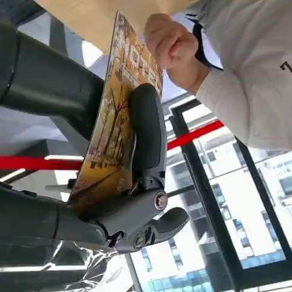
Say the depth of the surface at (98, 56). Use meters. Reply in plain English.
That's 1.85 meters.
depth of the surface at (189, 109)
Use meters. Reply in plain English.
Close to 3.55 meters.
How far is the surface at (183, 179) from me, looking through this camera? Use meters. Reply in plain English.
3.58 meters or so.
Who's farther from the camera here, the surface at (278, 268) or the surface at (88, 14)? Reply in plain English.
The farther one is the surface at (278, 268).
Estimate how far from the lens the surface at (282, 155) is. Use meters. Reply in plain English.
The surface at (282, 155) sits about 3.26 meters away.
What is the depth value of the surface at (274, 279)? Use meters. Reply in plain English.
3.06 meters, roughly.
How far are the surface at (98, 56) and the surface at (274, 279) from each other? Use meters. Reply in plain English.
About 3.10 meters apart.
